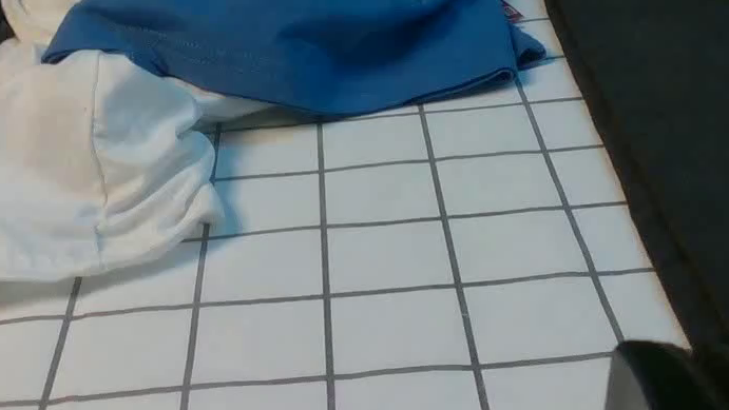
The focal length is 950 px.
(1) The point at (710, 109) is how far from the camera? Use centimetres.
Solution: Approximately 43.6 centimetres.
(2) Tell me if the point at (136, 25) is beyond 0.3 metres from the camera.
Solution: yes
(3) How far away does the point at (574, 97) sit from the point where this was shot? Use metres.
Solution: Depth: 0.457 metres.
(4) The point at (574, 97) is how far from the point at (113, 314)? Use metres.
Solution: 0.237 metres
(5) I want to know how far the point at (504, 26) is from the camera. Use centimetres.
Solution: Roughly 48.9 centimetres.
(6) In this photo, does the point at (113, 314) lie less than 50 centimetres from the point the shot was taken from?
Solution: yes
